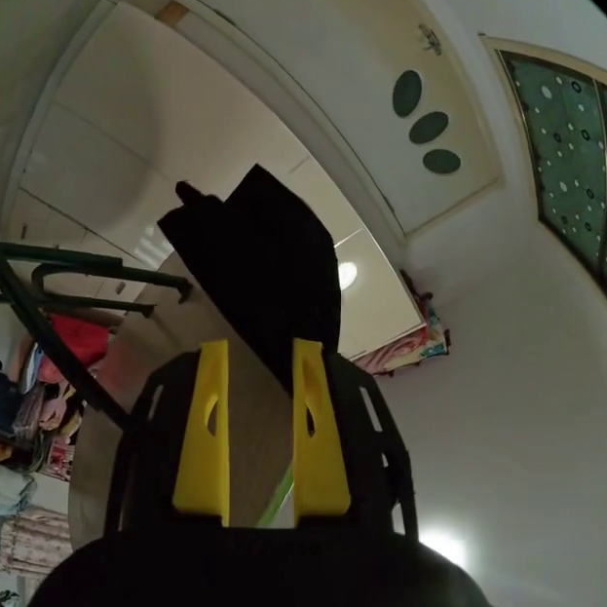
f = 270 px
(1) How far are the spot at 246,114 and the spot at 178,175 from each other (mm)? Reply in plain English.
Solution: Close to 449 millimetres.
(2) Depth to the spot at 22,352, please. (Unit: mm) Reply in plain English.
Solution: Looks like 1086 millimetres.
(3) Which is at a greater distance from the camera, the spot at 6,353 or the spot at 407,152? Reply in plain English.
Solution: That would be the spot at 407,152.
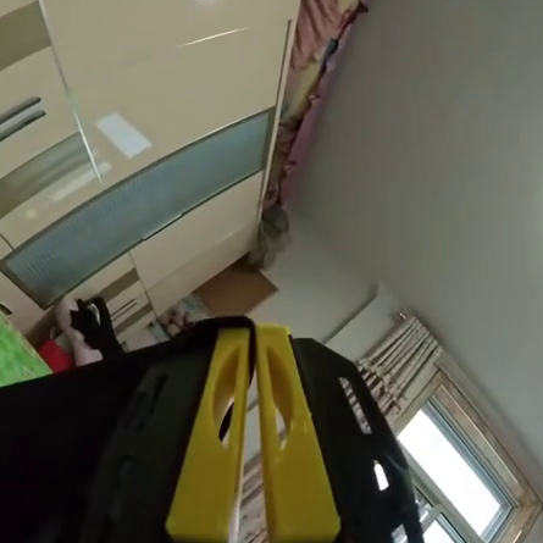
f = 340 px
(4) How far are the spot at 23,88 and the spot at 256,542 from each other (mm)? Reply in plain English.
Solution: Close to 3364 millimetres.
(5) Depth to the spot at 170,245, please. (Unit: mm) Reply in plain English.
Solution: Looks like 2451 millimetres.
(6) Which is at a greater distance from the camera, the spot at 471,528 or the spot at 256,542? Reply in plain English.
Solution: That would be the spot at 471,528.
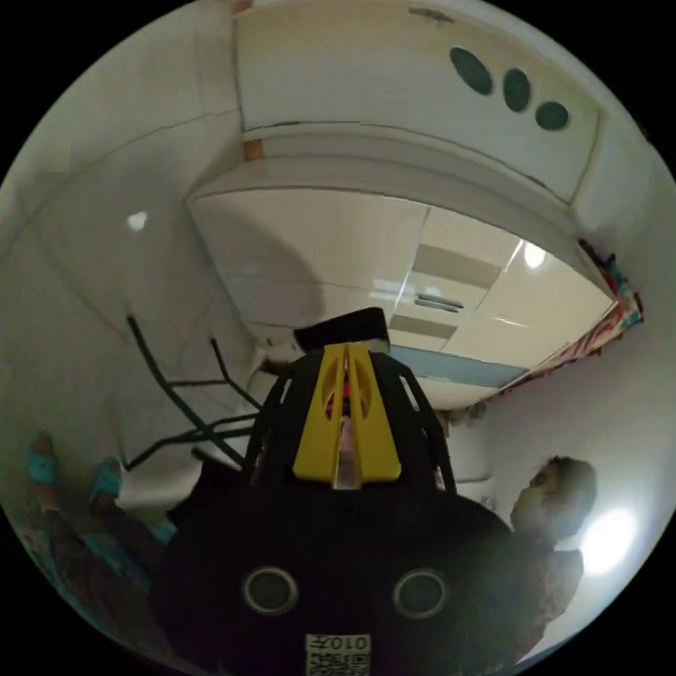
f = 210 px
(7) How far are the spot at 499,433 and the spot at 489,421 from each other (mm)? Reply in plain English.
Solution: Close to 369 millimetres.
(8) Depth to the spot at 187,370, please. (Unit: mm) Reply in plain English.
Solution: Looks like 1170 millimetres.
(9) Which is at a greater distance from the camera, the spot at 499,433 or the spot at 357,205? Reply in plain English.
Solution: That would be the spot at 499,433.
